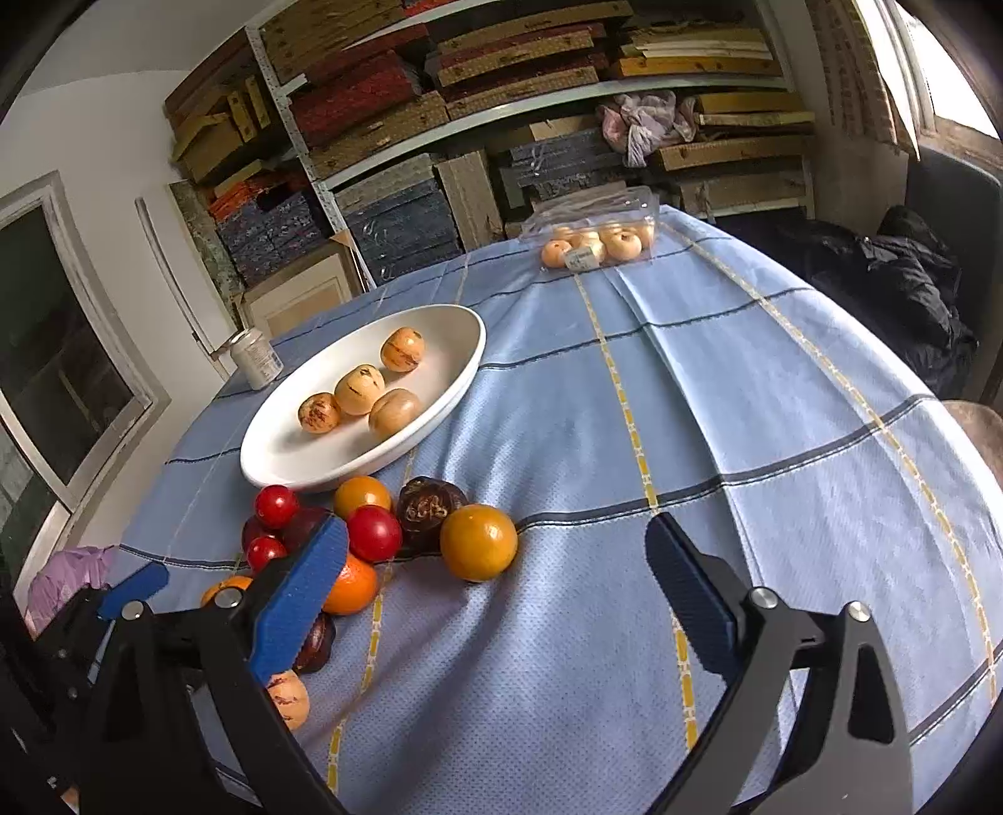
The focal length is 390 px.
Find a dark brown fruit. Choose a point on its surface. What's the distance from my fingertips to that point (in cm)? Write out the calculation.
Where the fingertips would meet: at (498, 519), depth ≈ 12.9 cm
Dark brown fruit: at (426, 502), depth ≈ 20.9 cm
Forward = object depth − fingertip depth = 20.9 − 12.9 = 8.0 cm
Right of the fingertips ≈ -4.0 cm
Down from the fingertips ≈ 1.3 cm
Straight-line distance = √(forward² + right² + down²) = √(8.0² + (-4.0)² + 1.3²) = 9.0 cm
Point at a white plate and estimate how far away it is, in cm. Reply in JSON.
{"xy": [280, 451], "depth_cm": 32.7}
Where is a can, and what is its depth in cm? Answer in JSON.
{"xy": [252, 352], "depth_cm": 49.0}
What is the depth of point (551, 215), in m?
0.459
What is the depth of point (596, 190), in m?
1.145
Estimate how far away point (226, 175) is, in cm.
121.3
